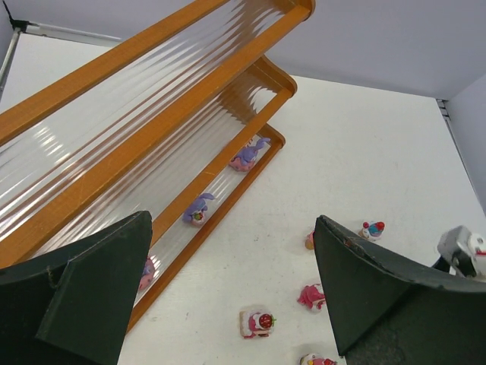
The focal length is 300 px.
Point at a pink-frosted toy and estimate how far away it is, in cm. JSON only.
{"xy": [257, 322], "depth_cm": 45.3}
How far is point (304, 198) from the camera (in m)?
0.636
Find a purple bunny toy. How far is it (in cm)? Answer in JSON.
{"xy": [244, 161], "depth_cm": 58.9}
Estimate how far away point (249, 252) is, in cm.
55.4
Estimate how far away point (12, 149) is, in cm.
23.7
